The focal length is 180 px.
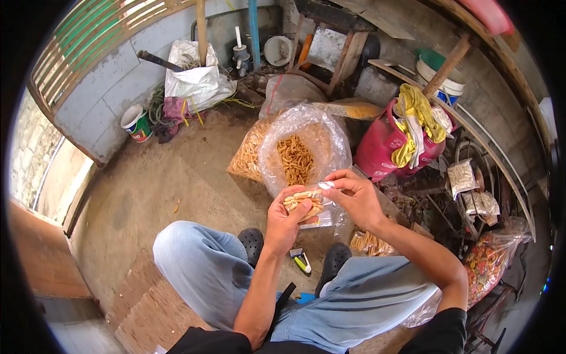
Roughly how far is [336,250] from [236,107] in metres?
0.920

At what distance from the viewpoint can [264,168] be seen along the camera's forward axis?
60.6 cm

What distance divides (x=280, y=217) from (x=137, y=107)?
1.087 metres

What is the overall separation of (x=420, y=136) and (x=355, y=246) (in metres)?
0.538

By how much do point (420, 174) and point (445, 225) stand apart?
1.312 ft

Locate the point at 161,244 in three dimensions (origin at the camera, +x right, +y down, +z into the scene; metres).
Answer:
(-0.214, 0.105, 0.244)

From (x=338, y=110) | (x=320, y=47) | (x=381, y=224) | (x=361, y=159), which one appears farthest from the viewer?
(x=320, y=47)

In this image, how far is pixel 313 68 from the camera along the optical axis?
119.1cm

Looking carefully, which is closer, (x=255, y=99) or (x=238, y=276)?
(x=238, y=276)

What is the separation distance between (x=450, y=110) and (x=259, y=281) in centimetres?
98.1

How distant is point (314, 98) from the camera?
2.683ft

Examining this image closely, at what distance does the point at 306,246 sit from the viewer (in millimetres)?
735

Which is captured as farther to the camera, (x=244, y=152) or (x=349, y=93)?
(x=349, y=93)

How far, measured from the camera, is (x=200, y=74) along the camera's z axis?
27.62 inches

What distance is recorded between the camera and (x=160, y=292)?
58.5 cm

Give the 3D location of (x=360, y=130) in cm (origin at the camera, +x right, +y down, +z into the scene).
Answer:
(39.8, -28.5, 87.7)

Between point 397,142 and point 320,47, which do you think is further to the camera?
point 320,47

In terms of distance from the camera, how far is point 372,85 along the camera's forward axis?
0.898 meters

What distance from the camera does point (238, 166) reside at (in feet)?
2.465

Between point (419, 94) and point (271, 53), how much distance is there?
1129 millimetres

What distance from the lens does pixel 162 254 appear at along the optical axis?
0.784ft

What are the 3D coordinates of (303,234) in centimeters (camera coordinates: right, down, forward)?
(7.5, 21.8, 75.2)

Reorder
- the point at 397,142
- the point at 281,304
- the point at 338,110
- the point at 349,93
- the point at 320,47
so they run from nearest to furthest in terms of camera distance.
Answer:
1. the point at 281,304
2. the point at 397,142
3. the point at 338,110
4. the point at 320,47
5. the point at 349,93
